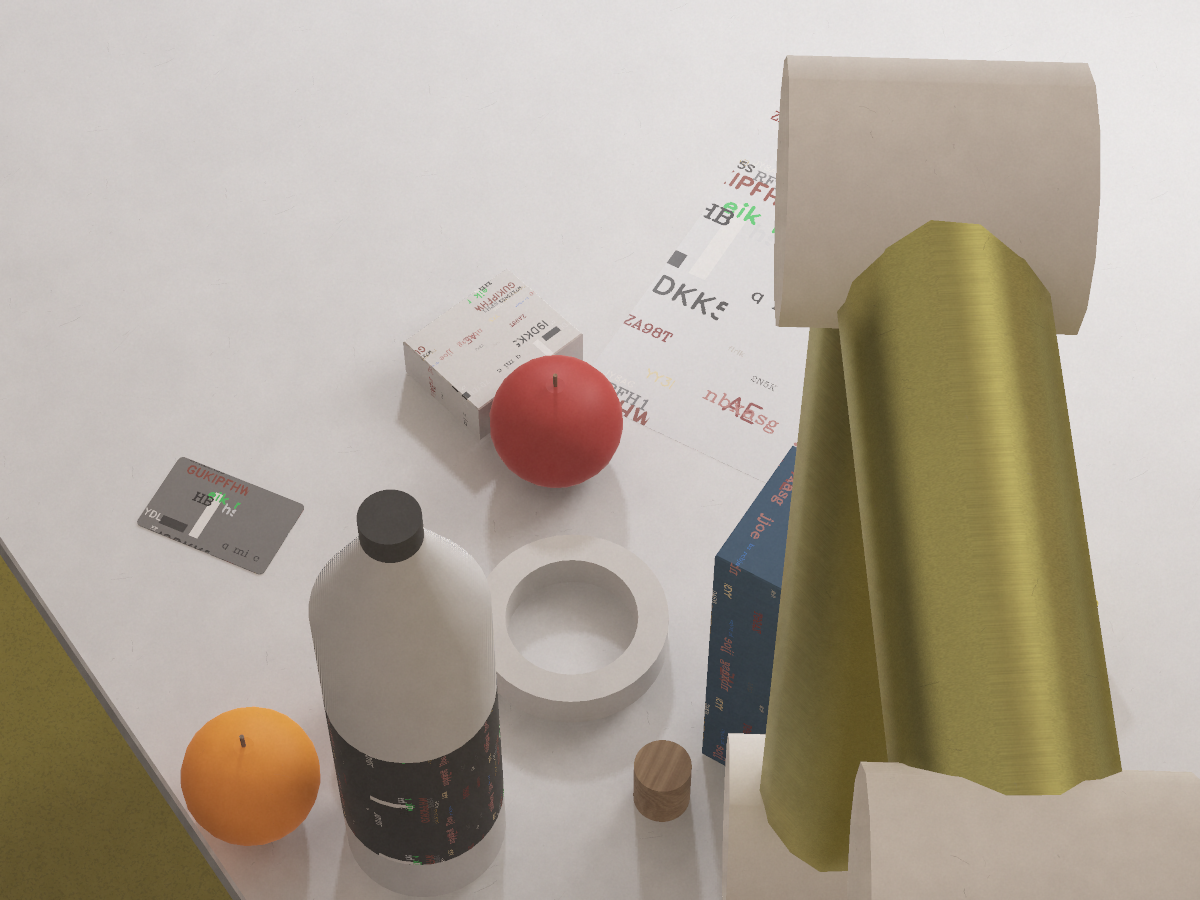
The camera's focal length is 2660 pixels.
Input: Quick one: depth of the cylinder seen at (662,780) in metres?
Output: 1.44
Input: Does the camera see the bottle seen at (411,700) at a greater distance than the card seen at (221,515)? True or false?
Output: false
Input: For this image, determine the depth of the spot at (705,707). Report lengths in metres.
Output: 1.45
